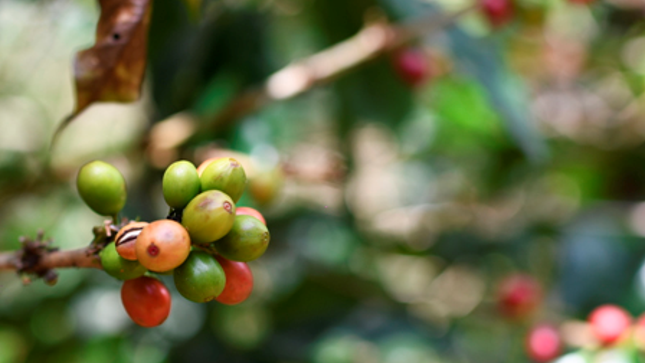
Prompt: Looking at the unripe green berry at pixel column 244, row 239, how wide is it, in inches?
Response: 0.5 in.

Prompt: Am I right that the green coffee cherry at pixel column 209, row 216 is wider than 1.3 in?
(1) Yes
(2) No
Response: 2

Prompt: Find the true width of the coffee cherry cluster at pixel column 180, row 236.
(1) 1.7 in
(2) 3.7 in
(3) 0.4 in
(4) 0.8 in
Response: 1

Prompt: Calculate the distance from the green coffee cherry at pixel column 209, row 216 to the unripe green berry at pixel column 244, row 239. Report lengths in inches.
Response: 0.5 in.

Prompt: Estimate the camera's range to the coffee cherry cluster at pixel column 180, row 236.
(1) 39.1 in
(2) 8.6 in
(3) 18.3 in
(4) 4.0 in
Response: 2

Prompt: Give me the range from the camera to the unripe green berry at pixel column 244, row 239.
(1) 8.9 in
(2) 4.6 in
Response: 1

